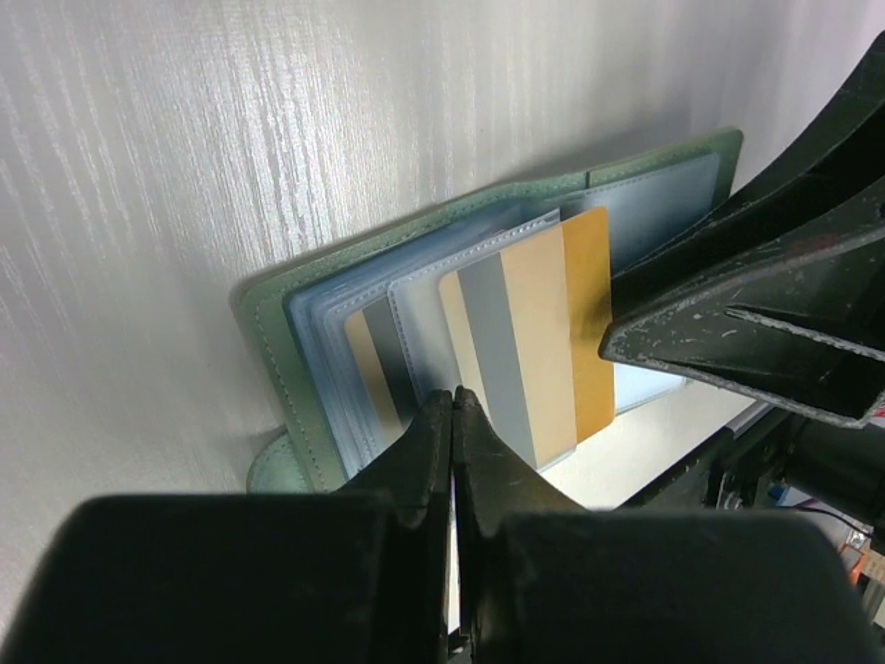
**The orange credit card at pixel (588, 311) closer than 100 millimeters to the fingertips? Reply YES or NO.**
YES

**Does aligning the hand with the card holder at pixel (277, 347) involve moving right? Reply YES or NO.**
NO

